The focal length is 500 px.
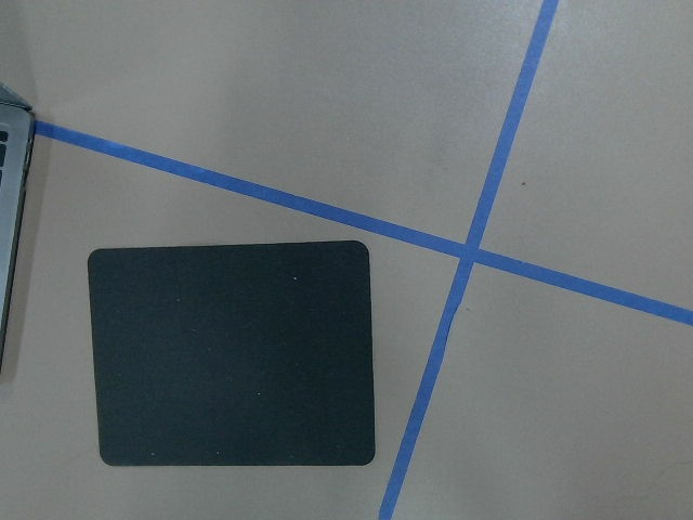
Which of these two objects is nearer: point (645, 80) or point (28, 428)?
point (645, 80)

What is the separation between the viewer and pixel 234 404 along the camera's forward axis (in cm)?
36.9

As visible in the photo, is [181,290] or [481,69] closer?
[481,69]

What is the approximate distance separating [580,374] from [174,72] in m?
0.359

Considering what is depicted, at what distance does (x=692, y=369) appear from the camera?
34.8 centimetres

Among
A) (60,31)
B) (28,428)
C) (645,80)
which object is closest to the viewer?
(645,80)

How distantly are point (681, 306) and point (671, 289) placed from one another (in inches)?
0.53

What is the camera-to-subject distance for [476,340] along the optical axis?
356mm

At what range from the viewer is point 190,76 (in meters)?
0.355

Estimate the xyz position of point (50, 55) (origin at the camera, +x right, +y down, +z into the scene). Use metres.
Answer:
(-0.215, -0.147, 0.360)

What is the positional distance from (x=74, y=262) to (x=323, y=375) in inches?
7.97

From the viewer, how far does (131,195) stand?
36.4 centimetres

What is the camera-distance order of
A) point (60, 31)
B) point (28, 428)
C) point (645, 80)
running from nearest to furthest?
1. point (645, 80)
2. point (60, 31)
3. point (28, 428)

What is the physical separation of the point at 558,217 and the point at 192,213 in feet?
0.850

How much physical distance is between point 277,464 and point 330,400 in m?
0.063

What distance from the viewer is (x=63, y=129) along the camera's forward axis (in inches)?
14.31

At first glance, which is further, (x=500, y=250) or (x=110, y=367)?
(x=110, y=367)

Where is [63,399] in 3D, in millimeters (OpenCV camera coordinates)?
(-215, 107, 378)

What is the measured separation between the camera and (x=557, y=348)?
0.353 metres

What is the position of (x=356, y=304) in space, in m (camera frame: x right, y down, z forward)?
(0.007, 0.034, 0.359)

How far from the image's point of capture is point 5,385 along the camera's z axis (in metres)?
0.380

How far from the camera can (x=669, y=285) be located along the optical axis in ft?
1.131

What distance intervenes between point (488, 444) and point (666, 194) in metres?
0.213
